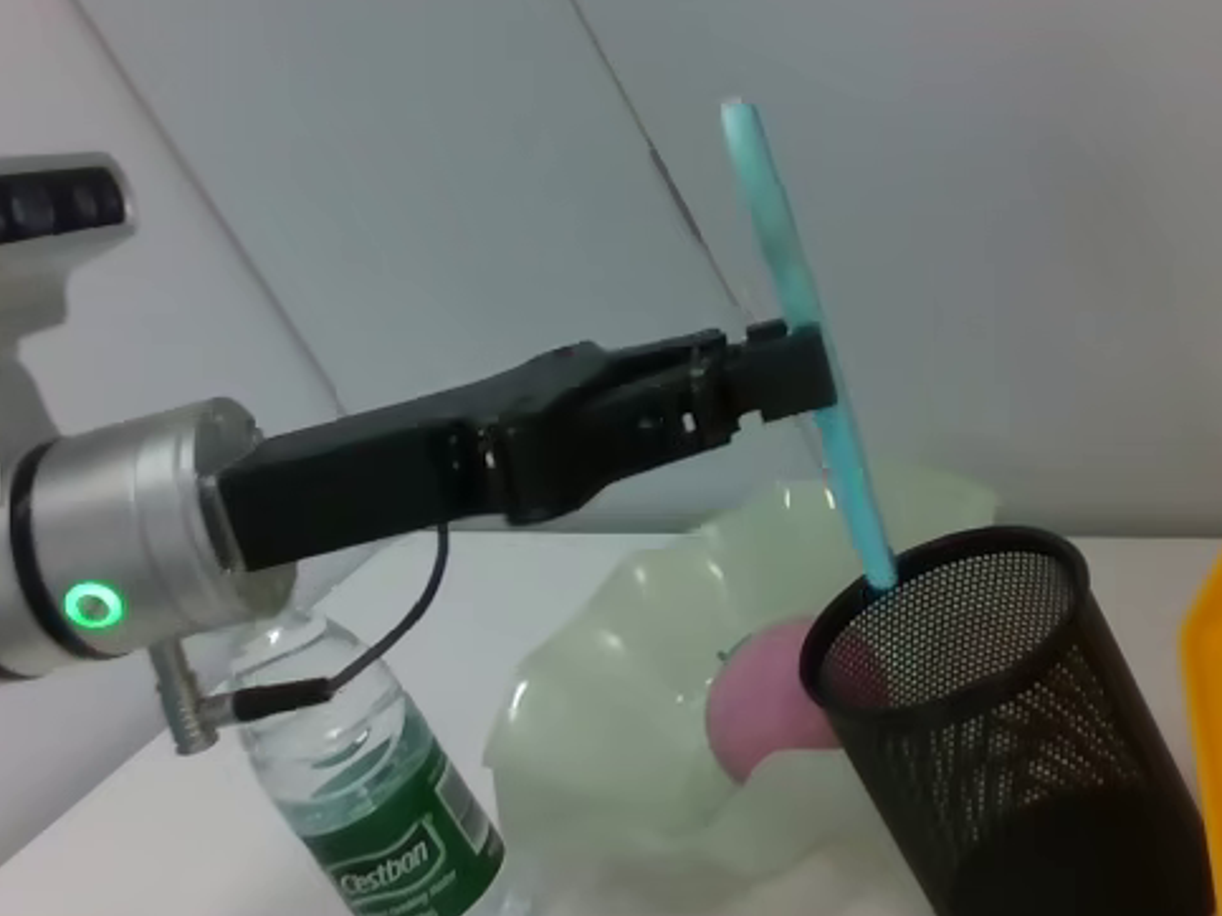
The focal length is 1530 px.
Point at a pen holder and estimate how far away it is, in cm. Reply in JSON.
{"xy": [975, 692], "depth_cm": 37.7}
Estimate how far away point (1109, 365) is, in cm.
57.0
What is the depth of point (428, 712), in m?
0.783
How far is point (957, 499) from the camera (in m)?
0.583
